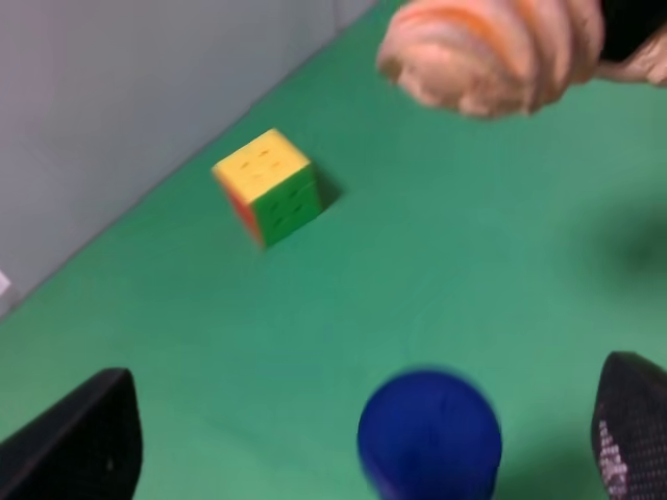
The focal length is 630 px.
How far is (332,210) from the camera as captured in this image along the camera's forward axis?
1.562 ft

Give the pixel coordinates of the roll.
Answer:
(491, 51)

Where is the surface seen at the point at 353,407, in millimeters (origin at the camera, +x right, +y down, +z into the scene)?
(8, 88, 363)

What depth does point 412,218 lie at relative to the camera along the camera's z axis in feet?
1.481

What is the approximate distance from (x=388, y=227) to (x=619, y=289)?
0.510ft

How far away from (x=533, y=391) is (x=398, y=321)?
90mm

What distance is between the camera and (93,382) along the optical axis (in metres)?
0.114

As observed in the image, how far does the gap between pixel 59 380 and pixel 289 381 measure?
0.166 metres

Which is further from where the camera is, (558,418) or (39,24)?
(39,24)

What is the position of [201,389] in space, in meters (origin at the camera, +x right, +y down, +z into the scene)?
(-0.086, 0.084, 0.396)

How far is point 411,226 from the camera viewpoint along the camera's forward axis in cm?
44.7

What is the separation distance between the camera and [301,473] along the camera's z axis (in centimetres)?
34.4

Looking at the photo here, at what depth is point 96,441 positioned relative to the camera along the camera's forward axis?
0.105m

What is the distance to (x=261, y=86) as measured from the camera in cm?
68.0

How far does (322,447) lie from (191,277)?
174 millimetres

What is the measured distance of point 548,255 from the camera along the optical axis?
1.319 ft

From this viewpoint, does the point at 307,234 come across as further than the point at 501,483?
Yes
